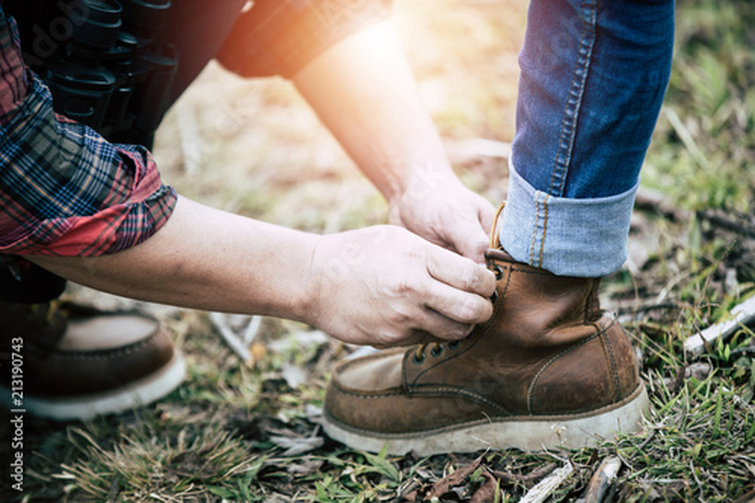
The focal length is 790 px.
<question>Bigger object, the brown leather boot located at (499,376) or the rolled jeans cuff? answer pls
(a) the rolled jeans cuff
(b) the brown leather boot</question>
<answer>(b) the brown leather boot</answer>
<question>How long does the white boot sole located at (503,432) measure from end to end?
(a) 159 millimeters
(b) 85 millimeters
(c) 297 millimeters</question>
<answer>(c) 297 millimeters</answer>
